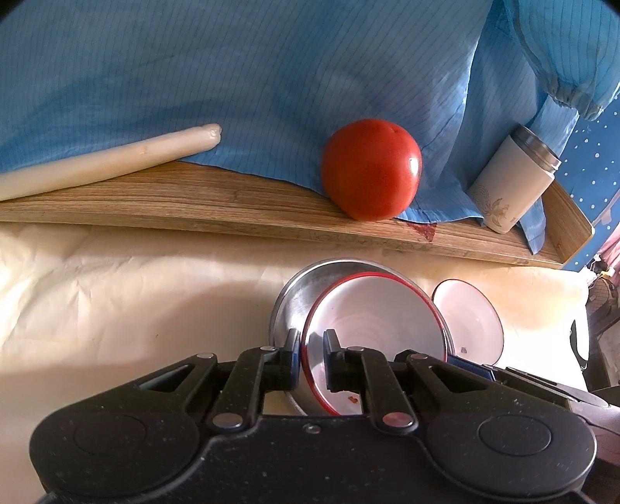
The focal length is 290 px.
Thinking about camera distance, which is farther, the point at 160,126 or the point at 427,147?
the point at 427,147

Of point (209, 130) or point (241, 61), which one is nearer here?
point (241, 61)

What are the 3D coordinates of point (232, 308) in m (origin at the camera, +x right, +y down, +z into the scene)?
(-0.058, 0.031, 0.201)

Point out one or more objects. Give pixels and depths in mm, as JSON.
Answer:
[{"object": "steel bowl", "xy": [295, 299], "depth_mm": 170}, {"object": "pale stick", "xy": [109, 163], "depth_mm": 147}, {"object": "white lidded flask", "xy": [512, 182], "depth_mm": 231}, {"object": "red tomato", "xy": [372, 171], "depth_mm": 172}, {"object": "blue cloth", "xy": [233, 78], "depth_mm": 166}, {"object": "wooden board", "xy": [233, 209], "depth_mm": 177}]

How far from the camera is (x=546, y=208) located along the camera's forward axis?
332 mm

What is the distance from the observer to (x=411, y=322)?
168 millimetres

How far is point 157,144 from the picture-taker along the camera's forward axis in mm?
163

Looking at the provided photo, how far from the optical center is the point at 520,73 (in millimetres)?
172

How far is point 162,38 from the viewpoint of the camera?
122 mm

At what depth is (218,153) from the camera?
198 millimetres

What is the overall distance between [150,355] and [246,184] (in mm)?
133

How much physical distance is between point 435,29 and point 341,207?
0.470ft

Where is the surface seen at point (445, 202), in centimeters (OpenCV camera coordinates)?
(12.5, -5.8, 25.0)

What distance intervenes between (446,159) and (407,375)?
22.9 centimetres

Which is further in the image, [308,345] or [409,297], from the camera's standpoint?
[409,297]

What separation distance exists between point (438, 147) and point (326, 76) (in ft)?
0.42

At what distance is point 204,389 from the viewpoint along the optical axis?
7.6 cm

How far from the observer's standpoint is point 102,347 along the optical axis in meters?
0.15
